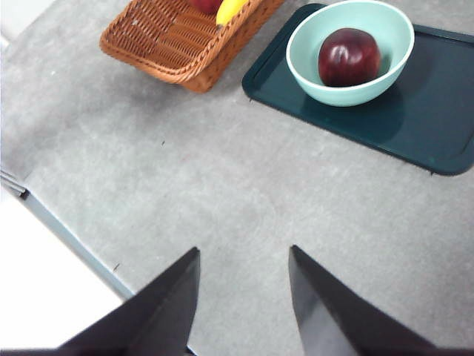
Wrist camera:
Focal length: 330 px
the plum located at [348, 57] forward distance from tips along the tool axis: 9.4 inches
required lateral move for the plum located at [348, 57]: Right
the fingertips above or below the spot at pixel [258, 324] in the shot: Above
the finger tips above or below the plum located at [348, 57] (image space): Below
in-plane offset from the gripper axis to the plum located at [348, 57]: Right 4.0 inches and up 2.5 inches
